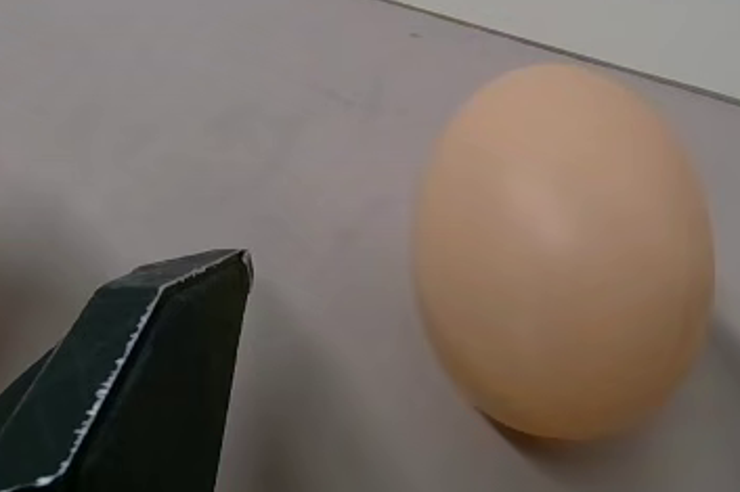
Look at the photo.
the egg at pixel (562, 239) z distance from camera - 9.7 cm.
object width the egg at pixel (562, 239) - 4.0 cm.
